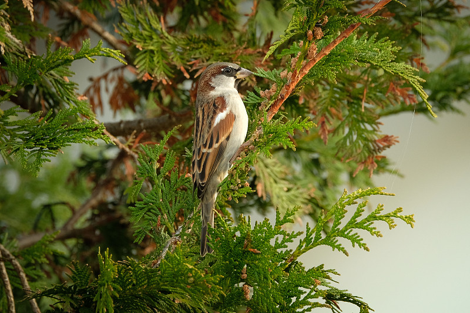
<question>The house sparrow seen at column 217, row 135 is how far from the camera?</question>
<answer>The house sparrow seen at column 217, row 135 sits about 46.2 cm away.</answer>
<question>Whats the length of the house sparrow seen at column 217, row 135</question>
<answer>Somewhere around 14.0 cm.</answer>
